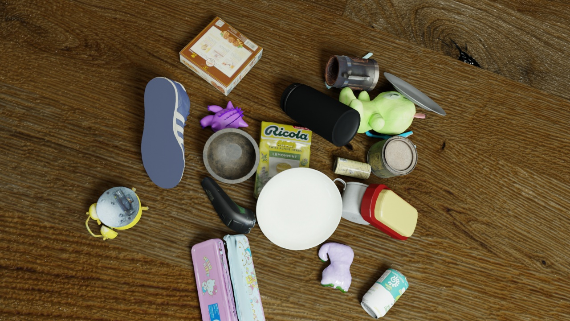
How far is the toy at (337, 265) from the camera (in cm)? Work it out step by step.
Edges: (336, 242), (336, 289)
Real size across the view ≈ 9.8 cm
Size in pixels = 289 − 242 = 47 px
Focal length ≈ 410 px
Distance = focal length × real size / size in pixels = 410 × 9.8 / 47 = 85.5 cm
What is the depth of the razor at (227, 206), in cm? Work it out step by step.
Edges: (201, 182), (254, 225)
Real size across the view ≈ 14.7 cm
Size in pixels = √((254 − 201)² + (225 − 182)²) = 68 px
Distance = focal length × real size / size in pixels = 410 × 14.7 / 68 = 88.6 cm
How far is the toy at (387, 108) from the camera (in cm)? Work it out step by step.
Edges: (339, 101), (415, 107)
Real size across the view ≈ 18.1 cm
Size in pixels = √((415 − 339)² + (107 − 101)²) = 76 px
Distance = focal length × real size / size in pixels = 410 × 18.1 / 76 = 97.6 cm
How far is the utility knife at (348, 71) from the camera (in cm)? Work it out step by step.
Edges: (324, 72), (378, 72)
Real size across the view ≈ 13.8 cm
Size in pixels = 378 − 324 = 54 px
Distance = focal length × real size / size in pixels = 410 × 13.8 / 54 = 104.8 cm
